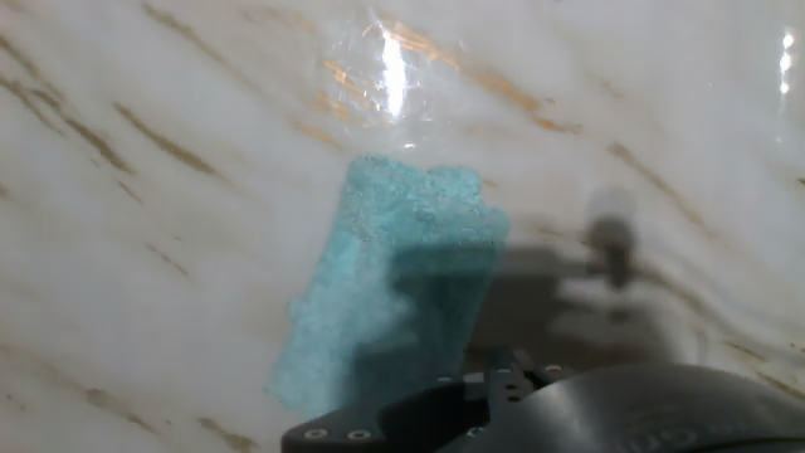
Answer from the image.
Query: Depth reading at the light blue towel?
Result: The depth is 13.4 in.
